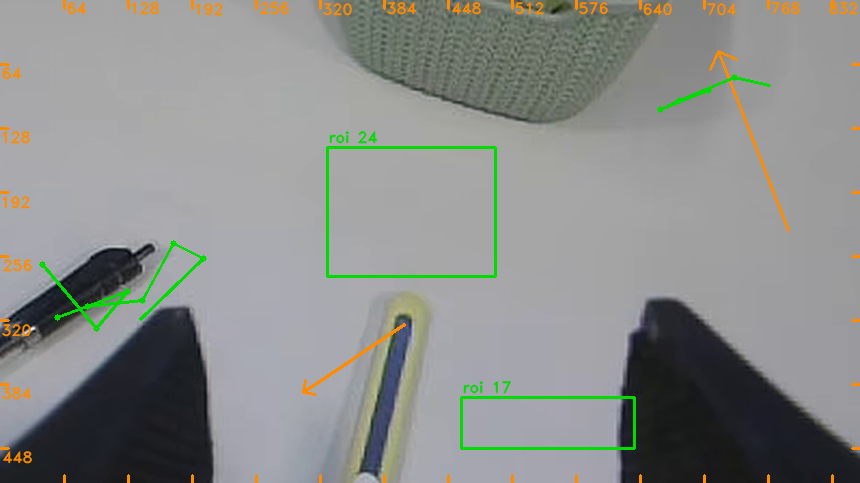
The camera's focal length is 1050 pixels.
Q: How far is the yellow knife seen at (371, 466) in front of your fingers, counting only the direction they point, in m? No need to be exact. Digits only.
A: 0.17
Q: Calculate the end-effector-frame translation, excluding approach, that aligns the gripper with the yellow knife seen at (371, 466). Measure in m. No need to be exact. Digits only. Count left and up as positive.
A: +0.01, -0.18
